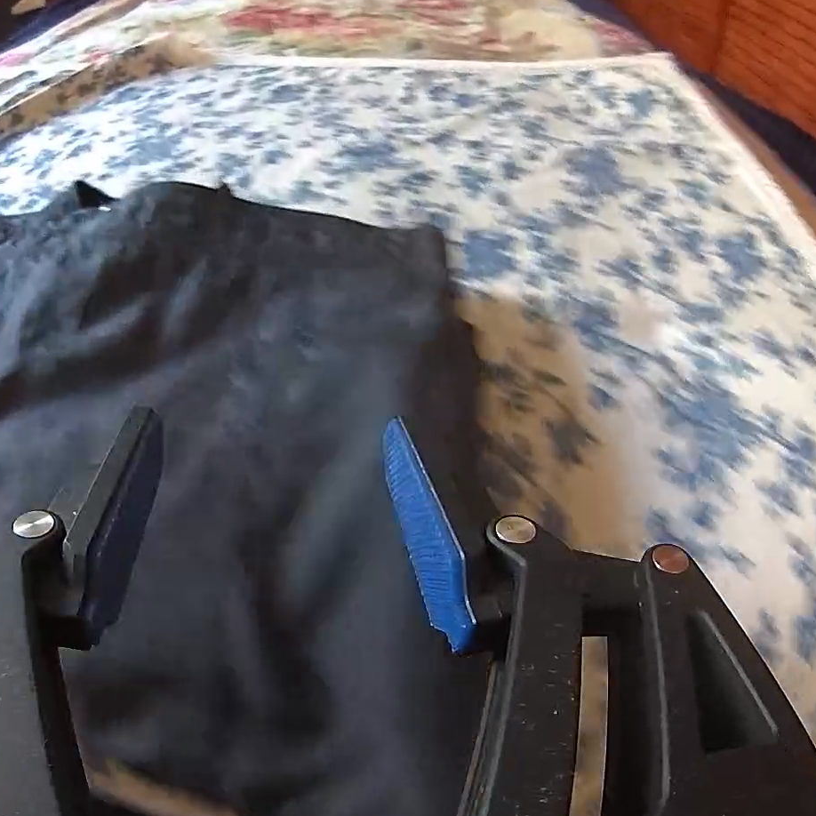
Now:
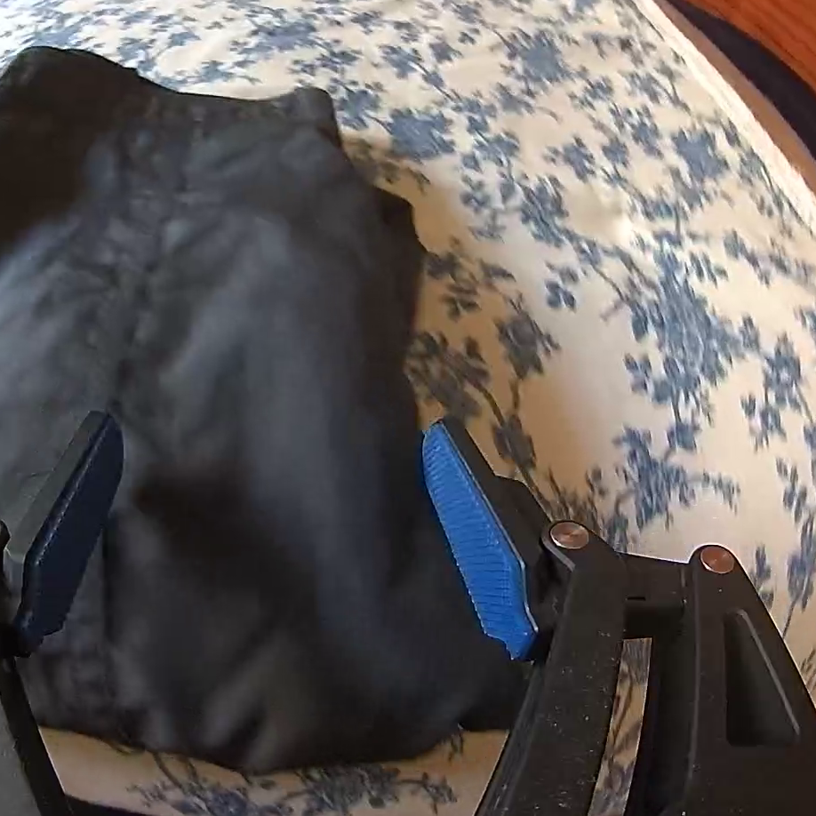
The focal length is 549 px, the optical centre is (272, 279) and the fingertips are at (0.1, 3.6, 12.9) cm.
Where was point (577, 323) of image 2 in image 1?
[616, 421]
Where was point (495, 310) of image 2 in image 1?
[545, 411]
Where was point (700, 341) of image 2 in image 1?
[726, 432]
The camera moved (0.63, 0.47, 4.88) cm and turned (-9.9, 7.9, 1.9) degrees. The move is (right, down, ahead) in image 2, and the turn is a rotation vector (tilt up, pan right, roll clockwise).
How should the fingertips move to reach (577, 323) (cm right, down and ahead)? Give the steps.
Same point in image 1: (616, 421)
Lens distortion: too large to triangulate
Estimated depth: about 23.0 cm
Right of the camera: about 14.4 cm
Down from the camera: about 2.1 cm
From the fingertips = (right, down, depth) - fingertips = (14.4, 2.1, 23.0) - (0.1, 3.6, 12.9) = (14.3, -1.5, 10.1) cm
Between the fingers? no
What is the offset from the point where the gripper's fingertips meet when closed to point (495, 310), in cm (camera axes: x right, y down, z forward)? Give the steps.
Same point in image 1: (545, 411)
Lens distortion: too large to triangulate
Estimated depth: about 24.0 cm
Right of the camera: about 10.4 cm
Down from the camera: about 1.4 cm
From the fingertips = (right, down, depth) - fingertips = (10.4, 1.4, 24.0) - (0.1, 3.6, 12.9) = (10.3, -2.2, 11.1) cm
Between the fingers? no
